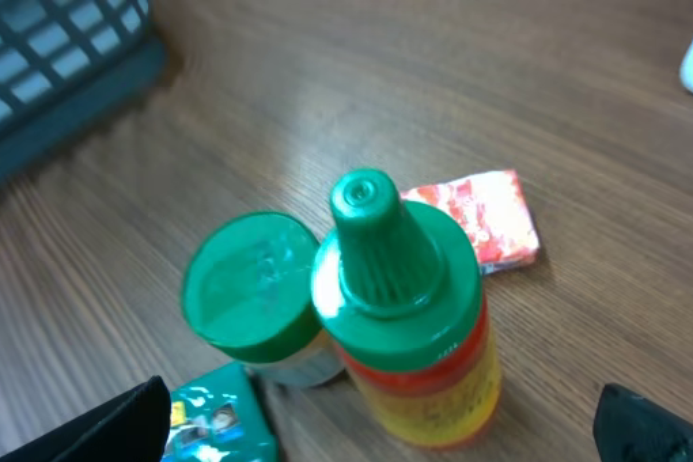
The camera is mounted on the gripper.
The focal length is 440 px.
If the robot grabbed at the view's centre and missed the red packet at (x=478, y=199), which way should the next attempt move, left or right? right
Going from the top of the image toward the bottom, which do you get to later: the bottle at (x=397, y=292) or the red packet at (x=478, y=199)? the bottle
